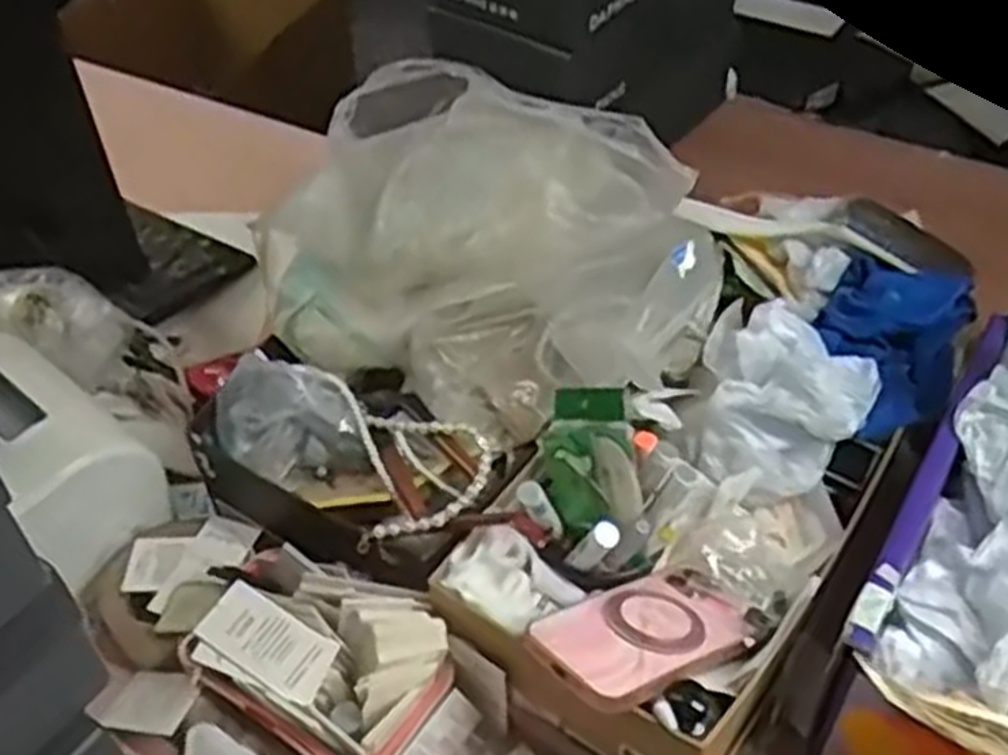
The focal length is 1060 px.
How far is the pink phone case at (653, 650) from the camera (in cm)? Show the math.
Edges: (560, 678), (721, 598)
Actual span: about 10.2 cm
Span in pixels = sqrt((721 - 560)^2 + (678 - 598)^2) = 180 px
Depth = focal length * actual span / span in pixels = 1060 * 10.2 / 180 = 60.1 cm
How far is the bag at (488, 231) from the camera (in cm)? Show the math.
Edges: (272, 213), (661, 386)
Actual span: about 30.5 cm
Span in pixels = sqrt((661 - 272)^2 + (386 - 213)^2) = 426 px
Depth = focal length * actual span / span in pixels = 1060 * 30.5 / 426 = 75.9 cm
